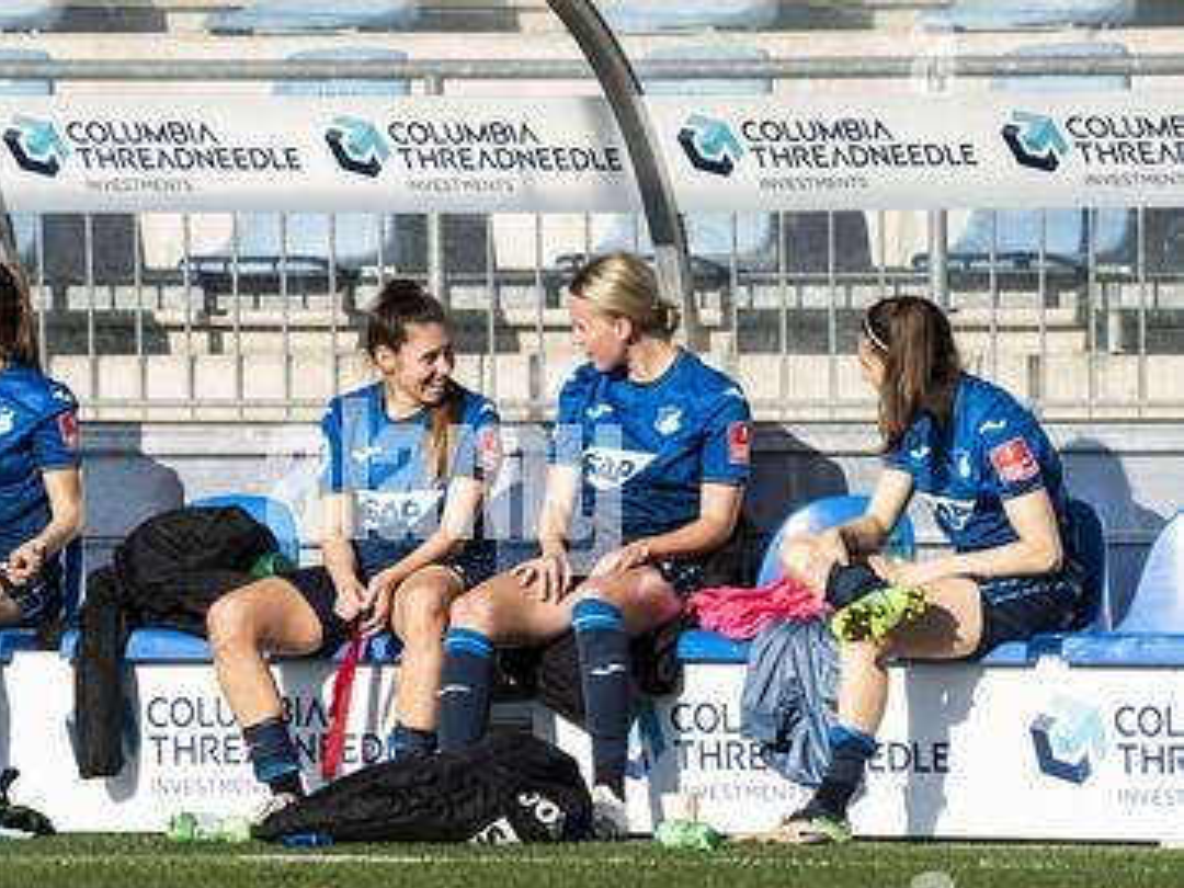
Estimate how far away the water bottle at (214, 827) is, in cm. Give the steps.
Edge pixels: (167, 826), (252, 828)
True span ≈ 23.2 cm
Apparent span = √((252 − 167)² + (828 − 826)²) = 85 px
Focal length ≈ 3880 px
Distance from the camera = focal length × true span ÷ apparent span = 3880 × 23.2 ÷ 85 = 1059.0 cm
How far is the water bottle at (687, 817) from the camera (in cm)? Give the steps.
Edge pixels: (653, 836), (724, 836)
True span ≈ 18.4 cm
Apparent span = 724 − 653 = 71 px
Distance from the camera = focal length × true span ÷ apparent span = 3880 × 18.4 ÷ 71 = 1005.5 cm
